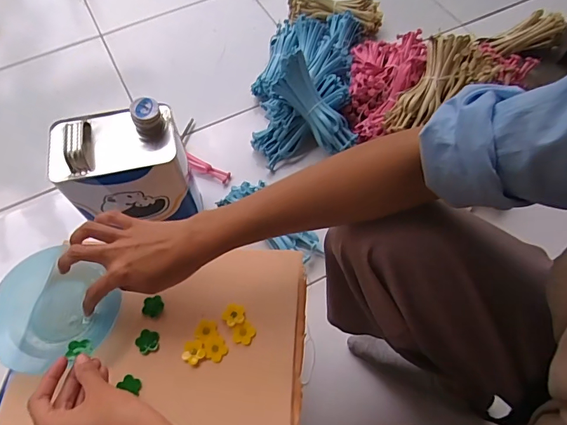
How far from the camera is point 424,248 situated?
0.35 meters

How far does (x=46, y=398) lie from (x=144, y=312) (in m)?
0.12

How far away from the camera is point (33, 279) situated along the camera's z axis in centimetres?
42.6

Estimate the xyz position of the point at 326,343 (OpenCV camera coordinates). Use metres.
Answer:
(0.066, 0.204, 0.641)

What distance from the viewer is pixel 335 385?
626mm

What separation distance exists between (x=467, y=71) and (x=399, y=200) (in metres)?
0.42

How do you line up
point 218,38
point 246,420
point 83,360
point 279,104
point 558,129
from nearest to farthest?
point 558,129
point 83,360
point 246,420
point 279,104
point 218,38

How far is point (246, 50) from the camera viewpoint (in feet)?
3.28

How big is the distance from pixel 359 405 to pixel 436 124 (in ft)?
1.56

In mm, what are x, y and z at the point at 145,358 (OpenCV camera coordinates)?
(-138, 146, 409)

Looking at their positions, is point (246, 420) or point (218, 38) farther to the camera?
point (218, 38)

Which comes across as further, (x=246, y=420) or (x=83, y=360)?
(x=246, y=420)

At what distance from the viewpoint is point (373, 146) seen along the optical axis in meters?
0.33

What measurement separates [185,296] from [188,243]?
0.296ft

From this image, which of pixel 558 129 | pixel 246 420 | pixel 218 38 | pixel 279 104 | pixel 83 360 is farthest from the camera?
pixel 218 38

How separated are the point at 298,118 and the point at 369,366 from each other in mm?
446

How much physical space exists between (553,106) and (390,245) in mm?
155

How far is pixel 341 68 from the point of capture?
801mm

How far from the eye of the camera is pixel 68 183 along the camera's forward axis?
20.65 inches

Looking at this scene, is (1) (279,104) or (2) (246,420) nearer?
(2) (246,420)

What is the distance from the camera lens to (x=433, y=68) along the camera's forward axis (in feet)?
2.27

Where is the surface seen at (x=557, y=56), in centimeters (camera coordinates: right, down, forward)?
(55.3, -31.5, 84.3)

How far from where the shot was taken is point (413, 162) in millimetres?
326
